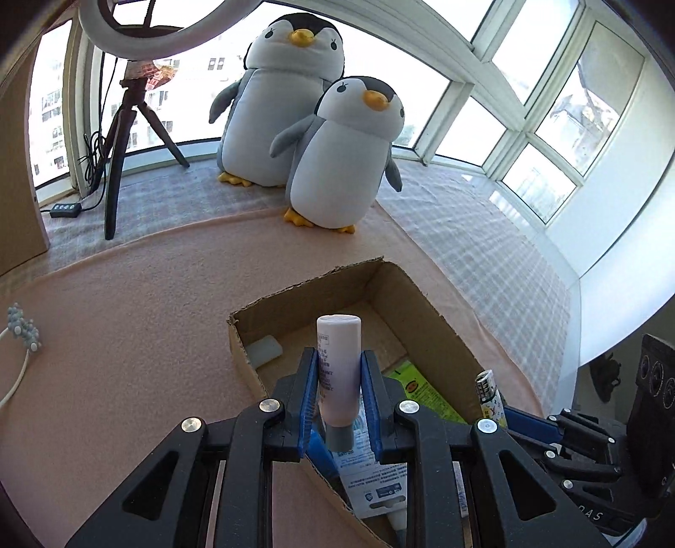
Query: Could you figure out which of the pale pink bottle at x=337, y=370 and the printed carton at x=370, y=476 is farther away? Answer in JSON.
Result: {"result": "printed carton"}
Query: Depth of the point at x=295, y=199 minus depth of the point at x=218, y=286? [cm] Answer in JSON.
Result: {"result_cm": 7}
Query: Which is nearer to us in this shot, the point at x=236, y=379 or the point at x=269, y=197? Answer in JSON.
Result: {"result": "point at x=236, y=379"}
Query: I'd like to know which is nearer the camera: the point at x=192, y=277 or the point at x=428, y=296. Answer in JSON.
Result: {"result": "point at x=192, y=277"}
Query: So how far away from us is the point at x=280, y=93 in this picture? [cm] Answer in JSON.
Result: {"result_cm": 27}
